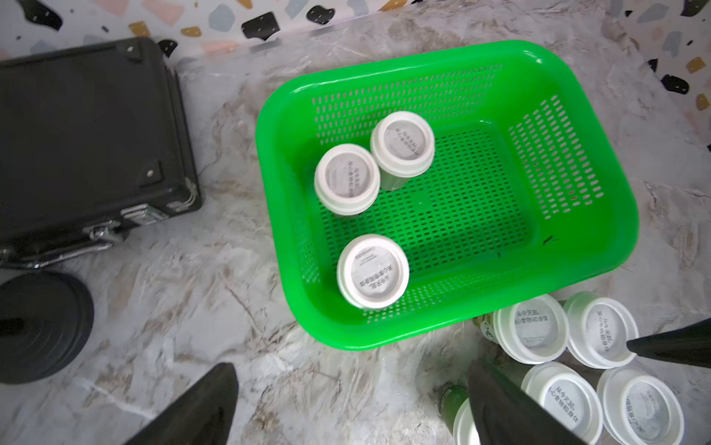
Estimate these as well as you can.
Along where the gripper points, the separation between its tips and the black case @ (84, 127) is 230 mm.
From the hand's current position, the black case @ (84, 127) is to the left.
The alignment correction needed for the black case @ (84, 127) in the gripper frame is 293 mm left and 59 mm up.
